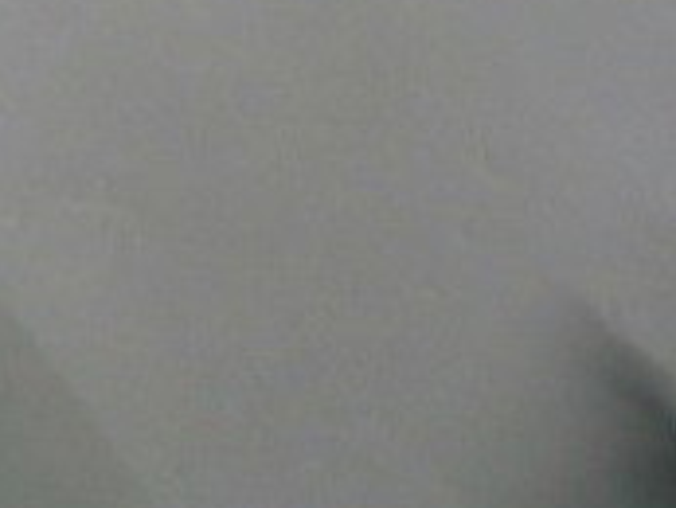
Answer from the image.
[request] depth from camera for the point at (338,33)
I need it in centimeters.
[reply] Its depth is about 12.6 cm.
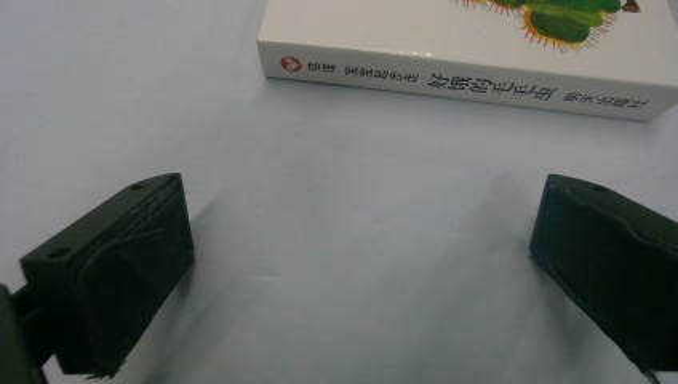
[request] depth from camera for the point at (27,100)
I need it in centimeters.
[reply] Its depth is about 11.4 cm.
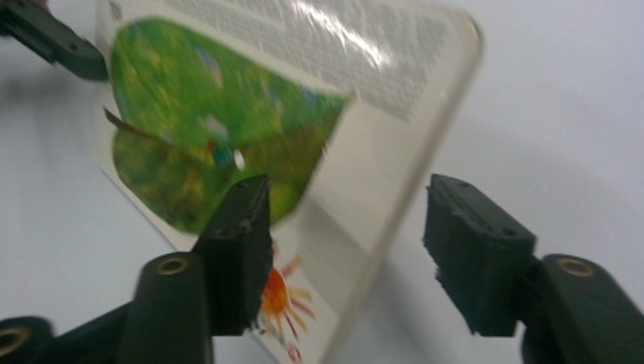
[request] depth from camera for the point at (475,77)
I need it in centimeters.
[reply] Its depth is about 19.1 cm.
